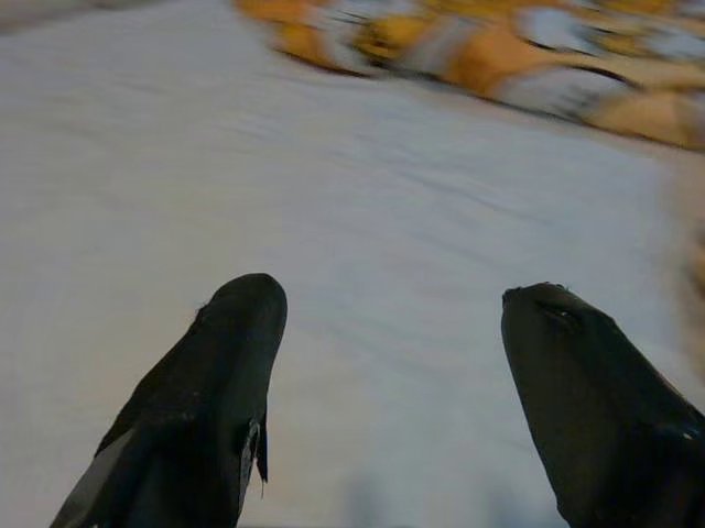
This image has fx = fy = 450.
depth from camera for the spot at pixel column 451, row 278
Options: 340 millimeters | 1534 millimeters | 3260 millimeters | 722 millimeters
340 millimeters
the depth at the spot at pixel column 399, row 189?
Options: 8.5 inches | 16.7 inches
16.7 inches
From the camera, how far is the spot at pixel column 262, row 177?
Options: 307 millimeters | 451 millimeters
451 millimeters
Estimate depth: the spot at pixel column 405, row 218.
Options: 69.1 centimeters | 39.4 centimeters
39.4 centimeters
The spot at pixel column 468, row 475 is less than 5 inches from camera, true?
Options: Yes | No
No
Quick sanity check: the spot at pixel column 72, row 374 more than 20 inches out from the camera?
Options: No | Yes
No
